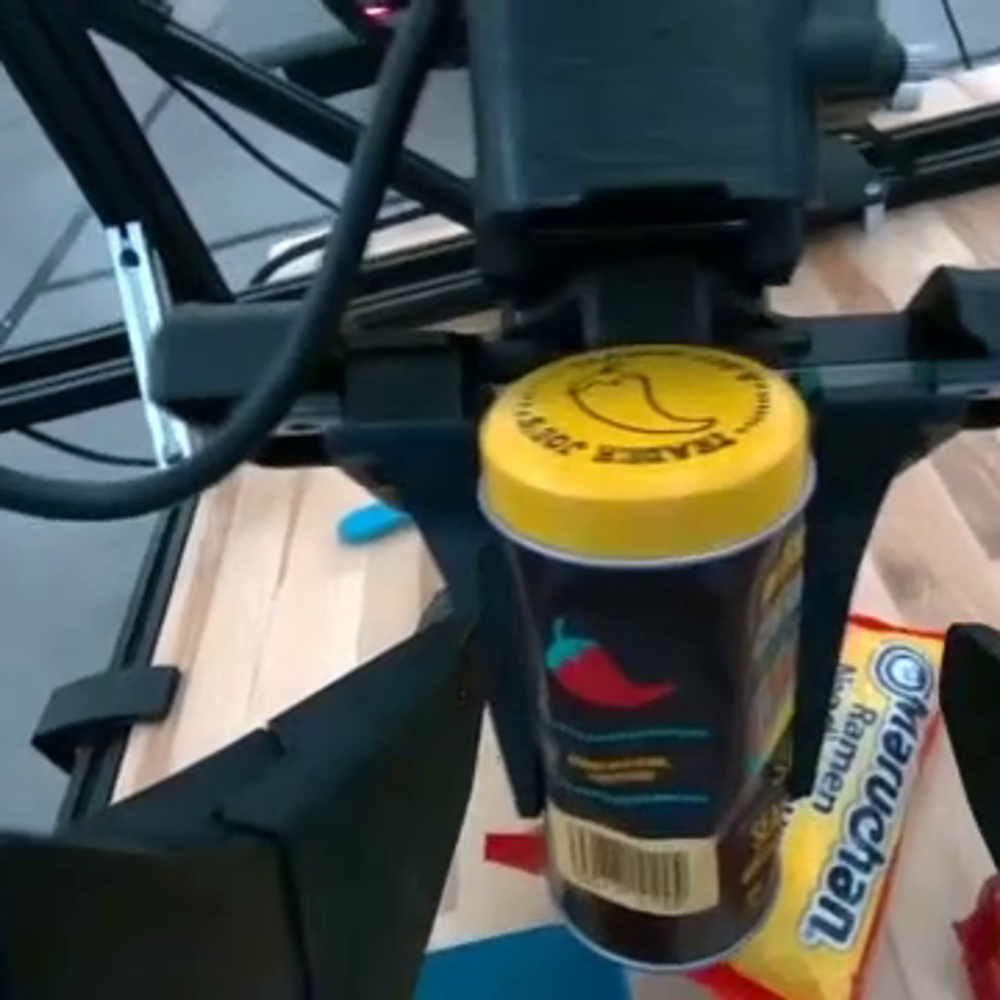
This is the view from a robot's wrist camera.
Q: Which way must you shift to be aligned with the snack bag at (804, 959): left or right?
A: Right.
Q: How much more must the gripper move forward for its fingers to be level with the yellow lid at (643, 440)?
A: ~2.3 cm.
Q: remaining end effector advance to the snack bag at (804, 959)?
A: ~8.6 cm.
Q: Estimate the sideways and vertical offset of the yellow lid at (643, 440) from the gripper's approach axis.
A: Left: 0.9 cm, then up: 2.0 cm.
